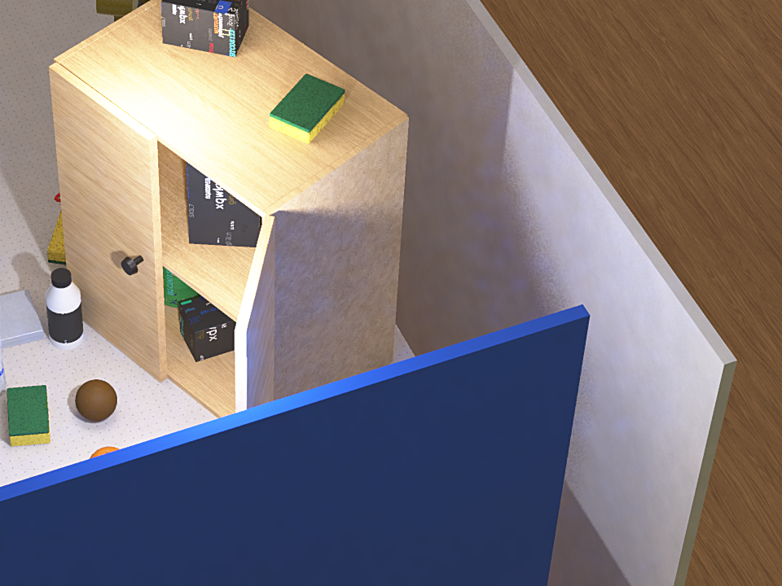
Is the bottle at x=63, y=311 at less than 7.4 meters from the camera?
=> Yes
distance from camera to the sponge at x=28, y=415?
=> 3.37 meters
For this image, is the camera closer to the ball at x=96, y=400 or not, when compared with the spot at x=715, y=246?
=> Yes
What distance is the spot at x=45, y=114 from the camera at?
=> 3.85 meters
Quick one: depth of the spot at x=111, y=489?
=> 2.71 meters
